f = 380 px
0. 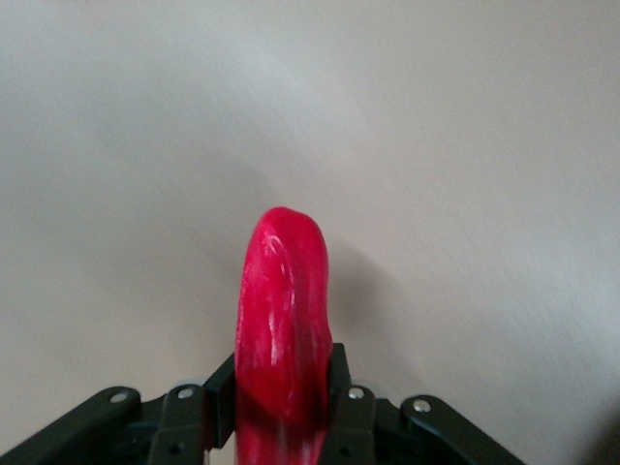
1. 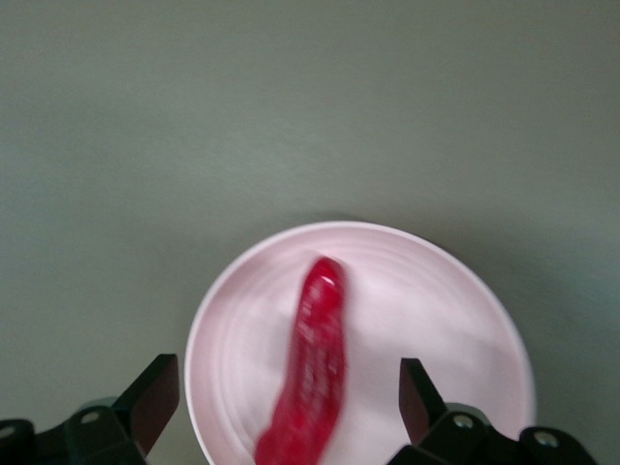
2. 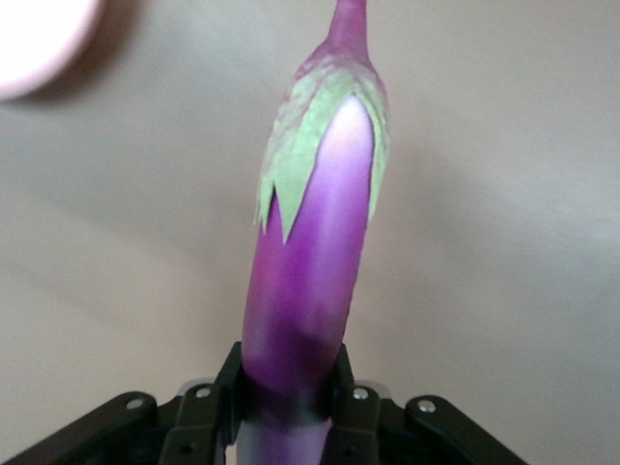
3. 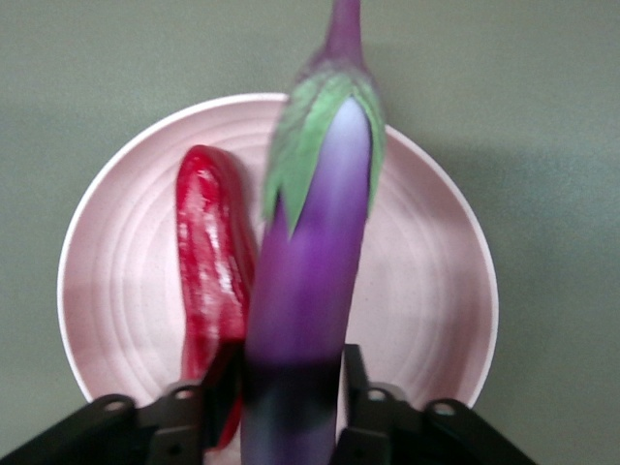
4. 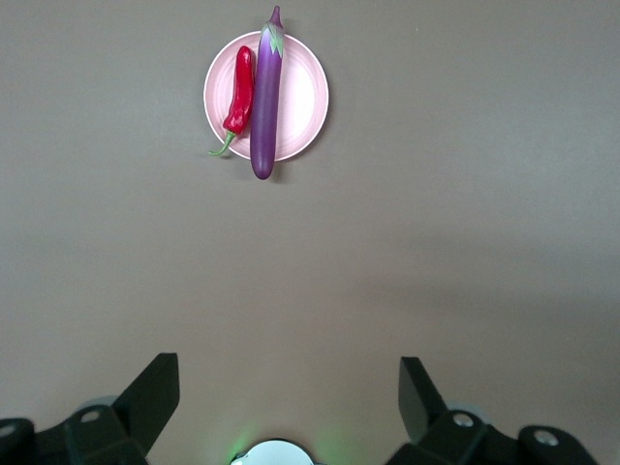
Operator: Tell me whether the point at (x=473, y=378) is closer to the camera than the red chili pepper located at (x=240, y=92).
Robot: No.
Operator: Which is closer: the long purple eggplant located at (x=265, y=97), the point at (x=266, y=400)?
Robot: The long purple eggplant located at (x=265, y=97).
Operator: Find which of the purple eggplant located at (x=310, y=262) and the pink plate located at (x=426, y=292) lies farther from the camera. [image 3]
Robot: The pink plate.
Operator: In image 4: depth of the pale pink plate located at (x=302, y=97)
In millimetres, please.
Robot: About 602mm.
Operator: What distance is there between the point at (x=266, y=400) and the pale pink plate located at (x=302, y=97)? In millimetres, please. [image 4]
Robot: About 553mm.
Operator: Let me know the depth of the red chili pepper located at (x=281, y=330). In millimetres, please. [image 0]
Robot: About 123mm.
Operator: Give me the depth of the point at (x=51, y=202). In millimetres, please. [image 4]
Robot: About 664mm.
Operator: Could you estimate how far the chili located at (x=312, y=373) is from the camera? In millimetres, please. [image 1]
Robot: About 214mm.
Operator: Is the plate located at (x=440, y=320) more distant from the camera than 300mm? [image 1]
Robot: No.
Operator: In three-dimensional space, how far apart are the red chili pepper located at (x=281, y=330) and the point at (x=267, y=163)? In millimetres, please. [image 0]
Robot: About 107mm.
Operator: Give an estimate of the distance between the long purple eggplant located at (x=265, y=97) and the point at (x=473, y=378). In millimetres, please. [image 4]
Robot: About 606mm.
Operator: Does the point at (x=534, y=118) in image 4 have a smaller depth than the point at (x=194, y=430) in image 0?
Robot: No.
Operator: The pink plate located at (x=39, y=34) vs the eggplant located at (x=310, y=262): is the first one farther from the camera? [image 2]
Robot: Yes.
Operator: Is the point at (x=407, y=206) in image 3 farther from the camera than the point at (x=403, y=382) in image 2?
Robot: No.
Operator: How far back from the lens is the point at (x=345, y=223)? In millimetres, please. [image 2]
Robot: About 99mm.
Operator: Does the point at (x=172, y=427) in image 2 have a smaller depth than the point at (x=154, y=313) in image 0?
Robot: Yes.
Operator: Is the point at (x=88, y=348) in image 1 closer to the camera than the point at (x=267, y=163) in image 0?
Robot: No.
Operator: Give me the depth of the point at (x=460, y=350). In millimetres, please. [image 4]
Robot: About 674mm.
